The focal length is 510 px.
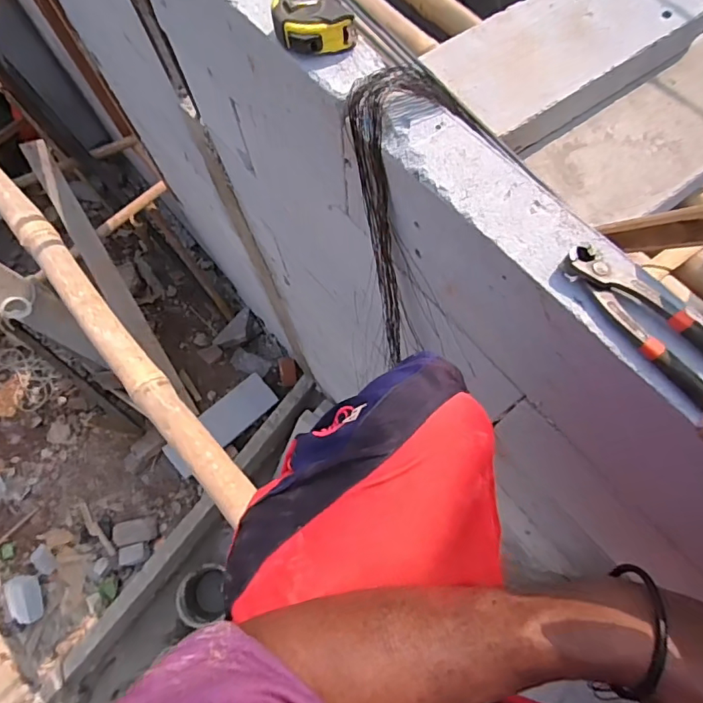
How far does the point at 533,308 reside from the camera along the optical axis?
44.6cm

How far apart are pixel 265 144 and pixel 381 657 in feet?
2.400

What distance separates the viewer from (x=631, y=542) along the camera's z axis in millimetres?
619

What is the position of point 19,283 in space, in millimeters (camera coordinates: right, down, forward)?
(-1566, -328, 2393)

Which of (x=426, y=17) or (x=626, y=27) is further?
(x=426, y=17)

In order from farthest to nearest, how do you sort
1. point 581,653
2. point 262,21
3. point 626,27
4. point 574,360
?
point 626,27
point 262,21
point 574,360
point 581,653

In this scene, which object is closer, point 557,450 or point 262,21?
point 262,21

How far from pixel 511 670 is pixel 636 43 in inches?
35.41

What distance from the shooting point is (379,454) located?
0.358 metres

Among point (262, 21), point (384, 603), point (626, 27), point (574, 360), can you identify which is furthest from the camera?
point (626, 27)

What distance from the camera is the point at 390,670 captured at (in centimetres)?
28.0

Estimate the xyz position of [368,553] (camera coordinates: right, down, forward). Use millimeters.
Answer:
(12, 134, 354)

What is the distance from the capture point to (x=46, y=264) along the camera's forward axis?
934mm

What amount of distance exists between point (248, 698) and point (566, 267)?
0.352 m

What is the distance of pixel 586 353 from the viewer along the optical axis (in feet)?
1.398

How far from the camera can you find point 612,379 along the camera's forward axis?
0.424 metres

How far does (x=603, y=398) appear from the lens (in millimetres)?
456

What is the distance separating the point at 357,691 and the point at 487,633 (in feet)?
0.241

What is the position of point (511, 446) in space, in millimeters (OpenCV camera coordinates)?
(234, 136, 754)

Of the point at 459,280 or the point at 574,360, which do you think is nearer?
the point at 574,360

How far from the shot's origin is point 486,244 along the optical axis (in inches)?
17.16

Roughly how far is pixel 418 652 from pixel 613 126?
2.738ft

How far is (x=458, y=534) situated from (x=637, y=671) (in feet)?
0.415
